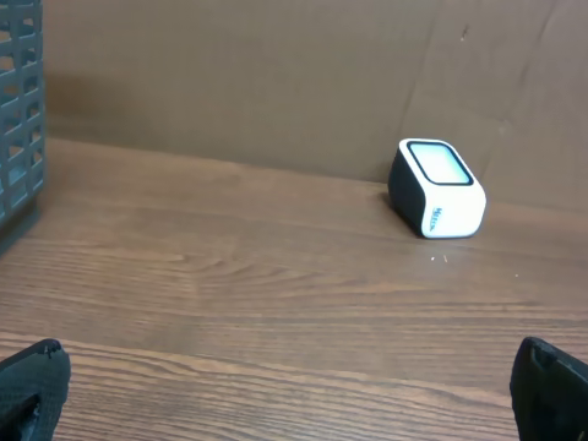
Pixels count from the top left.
Between the scanner @ (439, 205) and the spot at pixel (376, 337), the more distant from the lens is the scanner @ (439, 205).
The camera depth at the spot at pixel (75, 298) is 324 millimeters.
In this photo, of the spot at pixel (251, 112) and the spot at pixel (131, 409), the one closer to the camera is the spot at pixel (131, 409).
Relative to the camera, the spot at pixel (453, 167) is deeper than the spot at pixel (522, 287) by 82 millimeters.
